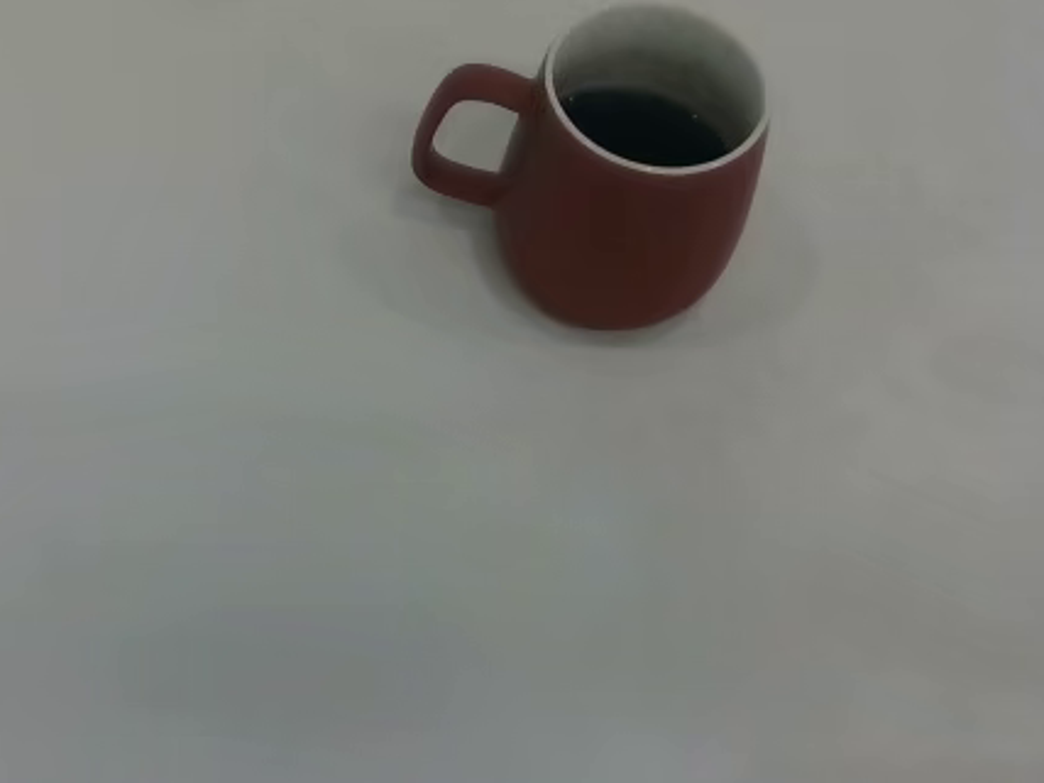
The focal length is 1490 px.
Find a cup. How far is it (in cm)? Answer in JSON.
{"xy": [629, 214], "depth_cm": 52.1}
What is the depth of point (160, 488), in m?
0.548
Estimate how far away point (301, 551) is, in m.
0.541
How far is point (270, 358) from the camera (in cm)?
57.6
